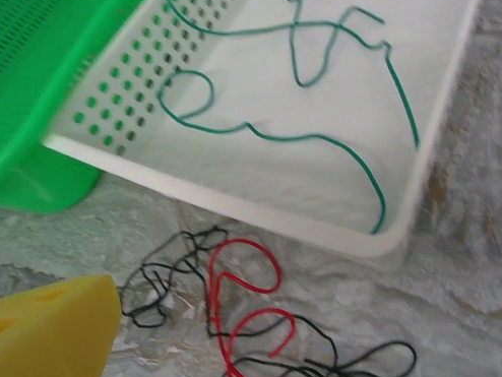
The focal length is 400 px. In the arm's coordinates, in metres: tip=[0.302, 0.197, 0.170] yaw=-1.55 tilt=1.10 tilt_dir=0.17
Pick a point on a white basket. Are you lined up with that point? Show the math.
White basket: pixel (144, 77)
Going straight down, the gripper lands at: (394, 366)
Offset right in the image ≈ -0.171 m
Offset up in the image ≈ 0.213 m
Image right, in the arm's axes = (cos(yaw), sin(yaw)) = (cos(-1.55), sin(-1.55)) = (0.021, -1.000)
Image up, in the arm's axes = (-sin(yaw), cos(yaw)) = (1.000, 0.021)
Move = offset right × image right + offset up × image up = -0.171 × (0.021, -1.000) + 0.213 × (1.000, 0.021) = (0.209, 0.175) m
New position = tip + move = (0.302, 0.197) + (0.209, 0.175) = (0.511, 0.372) m
Length of the move = √(0.209² + 0.175²) = 0.273 m
Lined up (within 0.02 m)? 0.273 ≥ 0.02, so no
